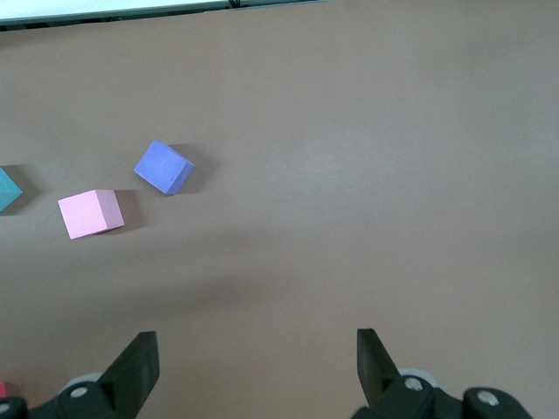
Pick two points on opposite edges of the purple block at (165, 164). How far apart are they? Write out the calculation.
Actual span: about 6.0 cm
Edge pixels: (153, 184), (175, 151)
Apparent span = sqrt((175 - 153)^2 + (184 - 151)^2) = 40 px
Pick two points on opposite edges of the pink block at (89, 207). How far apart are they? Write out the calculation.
Actual span: about 6.2 cm
Edge pixels: (85, 192), (96, 232)
Apparent span = sqrt((96 - 85)^2 + (232 - 192)^2) = 41 px
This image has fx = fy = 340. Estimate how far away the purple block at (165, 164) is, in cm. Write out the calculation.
Depth = focal length * actual span / apparent span = 340 * 6.0 / 40 = 51.0 cm
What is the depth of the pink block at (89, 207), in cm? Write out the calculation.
Depth = focal length * actual span / apparent span = 340 * 6.2 / 41 = 51.4 cm
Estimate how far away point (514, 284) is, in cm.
58.2
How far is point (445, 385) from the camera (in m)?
0.59
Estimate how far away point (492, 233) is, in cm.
57.6
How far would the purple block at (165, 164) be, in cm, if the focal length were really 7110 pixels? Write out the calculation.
Depth = focal length * actual span / apparent span = 7110 * 6.0 / 40 = 1066.5 cm
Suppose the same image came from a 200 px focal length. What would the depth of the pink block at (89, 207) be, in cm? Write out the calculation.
Depth = focal length * actual span / apparent span = 200 * 6.2 / 41 = 30.2 cm
